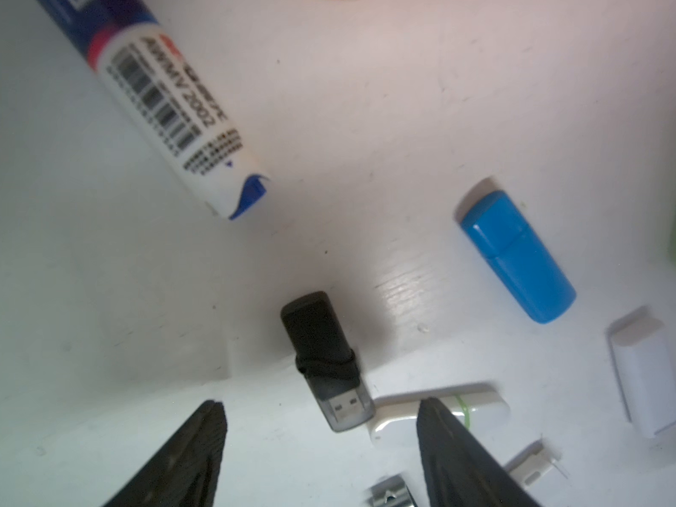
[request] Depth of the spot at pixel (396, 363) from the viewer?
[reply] ~11.5cm
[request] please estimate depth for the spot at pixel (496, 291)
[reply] ~11.0cm
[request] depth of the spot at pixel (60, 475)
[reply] ~10.8cm
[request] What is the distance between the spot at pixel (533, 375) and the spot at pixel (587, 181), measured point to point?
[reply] ~7.4cm
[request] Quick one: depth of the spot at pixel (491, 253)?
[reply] ~9.9cm
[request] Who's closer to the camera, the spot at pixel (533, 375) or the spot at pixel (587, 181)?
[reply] the spot at pixel (587, 181)
